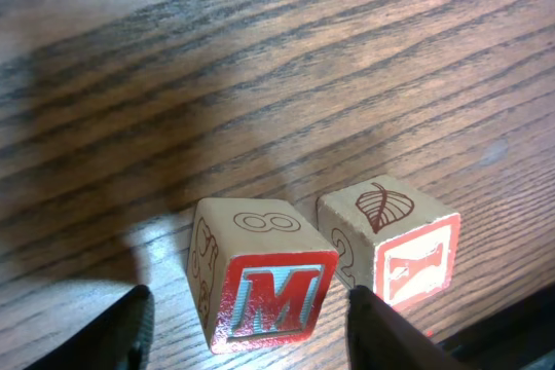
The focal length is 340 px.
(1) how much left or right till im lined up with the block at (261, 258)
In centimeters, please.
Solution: 0.5 centimetres right.
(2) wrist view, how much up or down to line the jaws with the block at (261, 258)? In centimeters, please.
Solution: 2.5 centimetres up.
